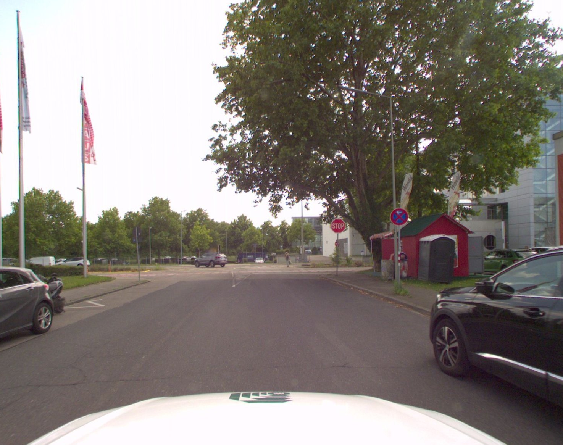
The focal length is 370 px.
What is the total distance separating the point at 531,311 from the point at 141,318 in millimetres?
7654

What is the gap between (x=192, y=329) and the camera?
7.18 meters

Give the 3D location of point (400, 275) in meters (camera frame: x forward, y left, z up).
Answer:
(18.38, -5.74, -2.58)

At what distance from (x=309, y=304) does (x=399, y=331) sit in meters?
3.83

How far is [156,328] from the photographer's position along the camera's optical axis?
7238 mm

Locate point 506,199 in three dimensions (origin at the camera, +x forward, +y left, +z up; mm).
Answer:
(62720, -35718, 3425)

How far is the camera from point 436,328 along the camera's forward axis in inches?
197

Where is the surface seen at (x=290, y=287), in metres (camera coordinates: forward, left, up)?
(15.54, -0.35, -2.75)

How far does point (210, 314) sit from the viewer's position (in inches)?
348

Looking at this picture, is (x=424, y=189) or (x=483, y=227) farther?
(x=483, y=227)

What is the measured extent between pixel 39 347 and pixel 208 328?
2.99 meters

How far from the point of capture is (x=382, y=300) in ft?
39.4

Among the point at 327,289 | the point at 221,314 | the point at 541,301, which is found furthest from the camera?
the point at 327,289

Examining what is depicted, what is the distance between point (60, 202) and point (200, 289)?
7275 cm

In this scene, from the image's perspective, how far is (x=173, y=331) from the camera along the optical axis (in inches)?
275

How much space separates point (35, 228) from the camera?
6979cm

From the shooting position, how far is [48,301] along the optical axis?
7.52 m

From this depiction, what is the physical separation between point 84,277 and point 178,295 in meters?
11.2

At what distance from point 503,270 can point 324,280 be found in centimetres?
1643

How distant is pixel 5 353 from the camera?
219 inches

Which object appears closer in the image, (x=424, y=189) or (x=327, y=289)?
(x=327, y=289)

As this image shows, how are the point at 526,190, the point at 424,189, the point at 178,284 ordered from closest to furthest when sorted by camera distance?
the point at 178,284, the point at 424,189, the point at 526,190

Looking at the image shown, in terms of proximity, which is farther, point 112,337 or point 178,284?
point 178,284
